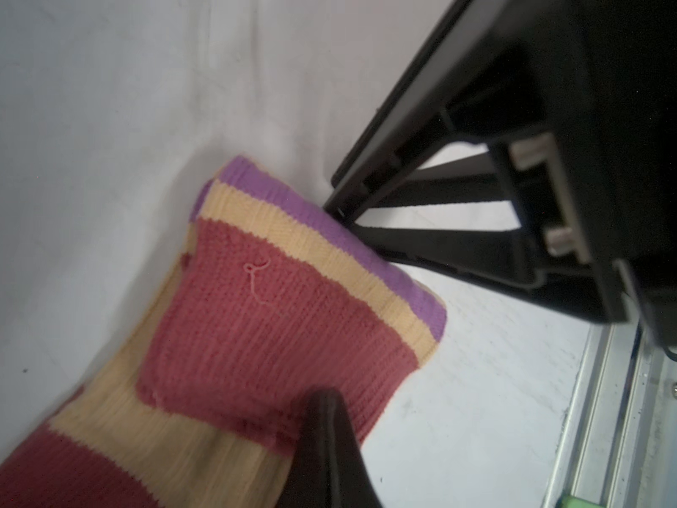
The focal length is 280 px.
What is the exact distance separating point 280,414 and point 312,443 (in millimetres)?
20

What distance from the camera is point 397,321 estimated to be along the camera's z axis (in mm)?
93

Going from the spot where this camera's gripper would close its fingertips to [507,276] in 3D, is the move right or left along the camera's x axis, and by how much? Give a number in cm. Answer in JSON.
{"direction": "right", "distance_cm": 4.6}

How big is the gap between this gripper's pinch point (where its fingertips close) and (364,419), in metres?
0.01

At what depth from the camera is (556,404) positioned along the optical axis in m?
0.16

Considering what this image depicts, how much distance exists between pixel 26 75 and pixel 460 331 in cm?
18.6

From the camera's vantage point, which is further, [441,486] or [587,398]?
[587,398]

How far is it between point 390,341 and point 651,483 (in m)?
0.21

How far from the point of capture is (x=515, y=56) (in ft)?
0.13

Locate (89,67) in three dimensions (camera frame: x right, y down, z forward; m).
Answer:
(-0.084, -0.059, 0.091)

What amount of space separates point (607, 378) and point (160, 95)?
26.3 cm

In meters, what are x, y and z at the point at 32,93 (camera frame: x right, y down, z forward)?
(-0.097, -0.047, 0.085)

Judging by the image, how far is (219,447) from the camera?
8.6 centimetres

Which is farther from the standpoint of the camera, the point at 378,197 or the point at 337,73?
the point at 337,73

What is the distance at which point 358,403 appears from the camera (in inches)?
3.72

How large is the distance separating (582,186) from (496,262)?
32 millimetres

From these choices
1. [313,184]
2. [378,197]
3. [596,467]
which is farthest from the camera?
[596,467]

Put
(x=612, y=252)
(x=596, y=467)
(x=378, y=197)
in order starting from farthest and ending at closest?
(x=596, y=467) → (x=378, y=197) → (x=612, y=252)

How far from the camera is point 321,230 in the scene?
8.3 cm

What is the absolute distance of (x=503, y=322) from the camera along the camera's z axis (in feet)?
0.48

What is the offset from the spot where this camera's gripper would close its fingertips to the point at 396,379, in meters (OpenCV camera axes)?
(0.024, -0.009, 0.002)

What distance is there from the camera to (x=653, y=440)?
0.594 feet

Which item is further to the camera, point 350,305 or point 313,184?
point 313,184

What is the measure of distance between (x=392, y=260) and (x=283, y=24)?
105 millimetres

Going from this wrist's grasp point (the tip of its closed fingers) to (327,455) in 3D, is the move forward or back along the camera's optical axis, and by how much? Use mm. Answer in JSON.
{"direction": "back", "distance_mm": 27}

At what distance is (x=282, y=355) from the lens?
0.278ft

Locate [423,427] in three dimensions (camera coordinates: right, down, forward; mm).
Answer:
(36, 69, 125)
